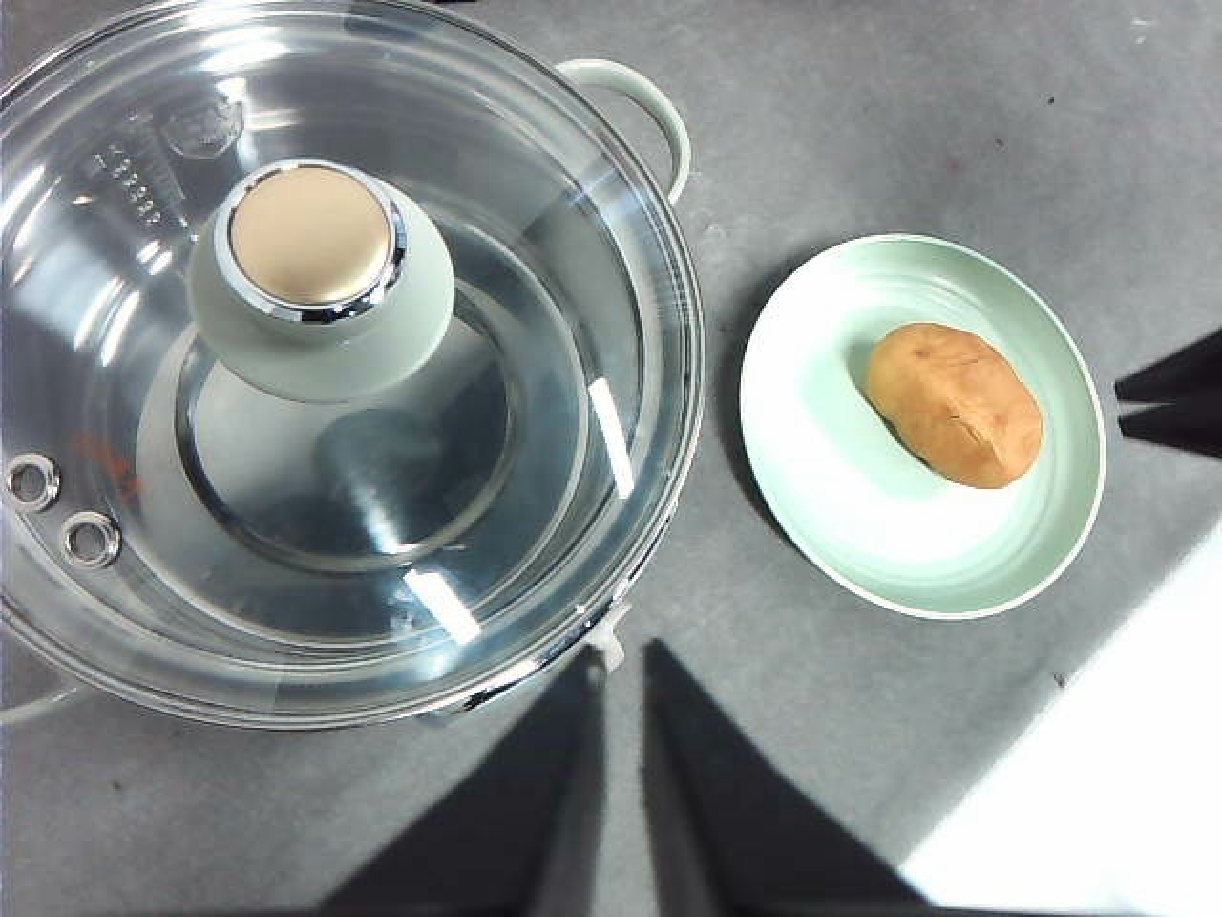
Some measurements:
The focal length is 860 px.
Q: If a slot were cut just big enough for the potato to pass through lying flat, could the green plate at (927,545) also pass through it?
A: No.
Q: Which side of the potato is the lid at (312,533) not on, right or left?
A: Right.
Q: If the robot kept only the right half of the image, would the green plate at (927,545) still be visible?
A: Yes.
Q: If the lid must end up exactly halfway across the photo, which way does it travel, right or left?
A: Right.
Q: Would the potato appear on the right or left if this photo were shown mirrored?
A: Left.
